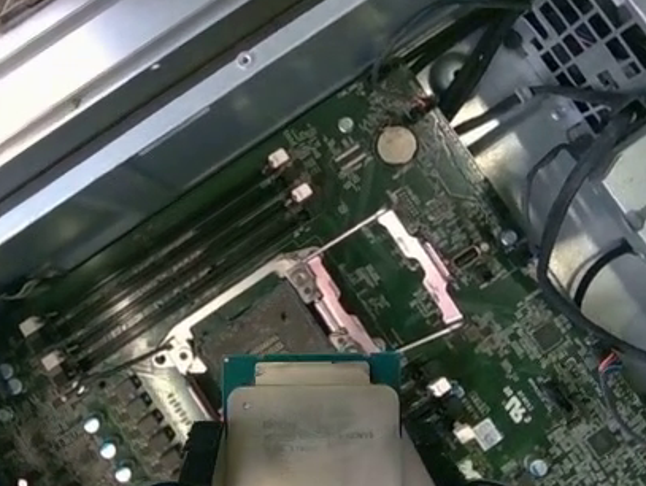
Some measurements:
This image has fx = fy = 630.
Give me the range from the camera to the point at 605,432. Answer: 32.9 cm from the camera.
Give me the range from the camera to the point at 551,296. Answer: 31.7 cm from the camera.
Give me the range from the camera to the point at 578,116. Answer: 33.7 cm from the camera.
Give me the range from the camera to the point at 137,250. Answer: 31.7 cm from the camera.
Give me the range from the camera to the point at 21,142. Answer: 34.0 cm from the camera.
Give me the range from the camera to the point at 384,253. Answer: 32.5 cm from the camera.
